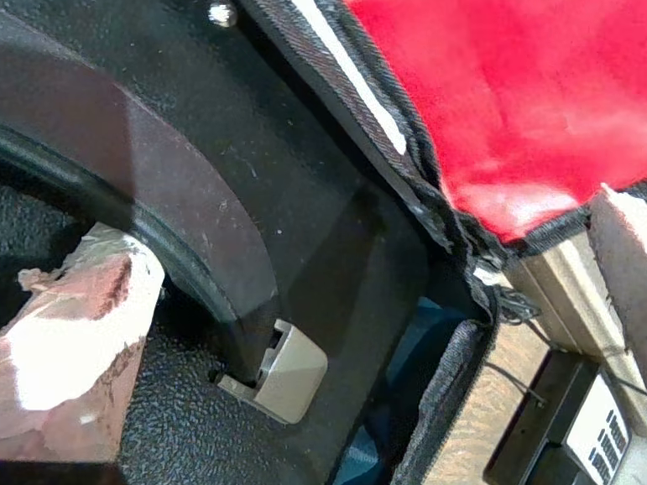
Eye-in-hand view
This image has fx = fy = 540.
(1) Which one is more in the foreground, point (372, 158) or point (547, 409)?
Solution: Point (372, 158).
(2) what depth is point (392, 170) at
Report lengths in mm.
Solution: 180 millimetres.
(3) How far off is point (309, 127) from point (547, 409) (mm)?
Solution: 470 millimetres.
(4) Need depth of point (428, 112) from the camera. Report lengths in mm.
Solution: 185 millimetres.
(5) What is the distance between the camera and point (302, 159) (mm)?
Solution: 173 millimetres.
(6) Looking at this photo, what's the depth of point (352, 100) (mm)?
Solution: 167 millimetres.
